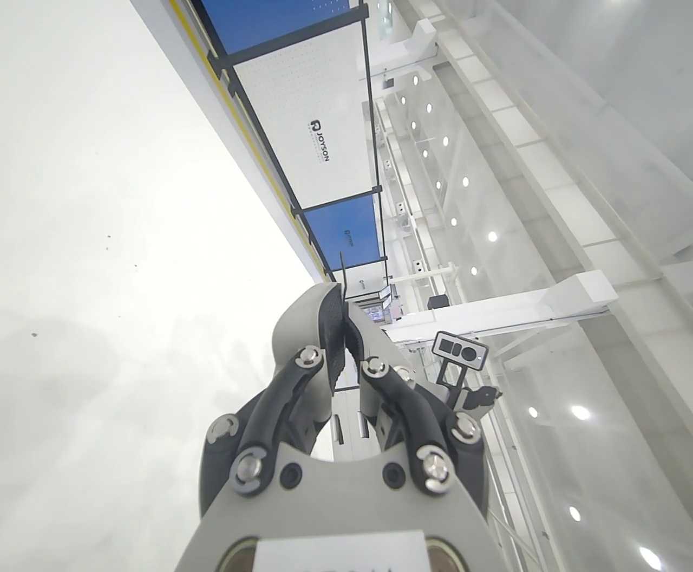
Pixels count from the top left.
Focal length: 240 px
Need depth of the point at (575, 398) from the camera. (in metres) Just the number.
3.04
What's the distance to the point at (274, 188) from the camera position (metres)? Just the number.
1.94
What's the depth to the point at (533, 306) (metres)? Just the number.
2.84
How far is it from the point at (119, 366) over to the point at (533, 306) (metres)? Just the number.
3.63
Order the point at (406, 193) and the point at (119, 366) by distance to the camera: which is closest?
point at (119, 366)
Range to the point at (469, 320) (metres)? Just the number.
2.96
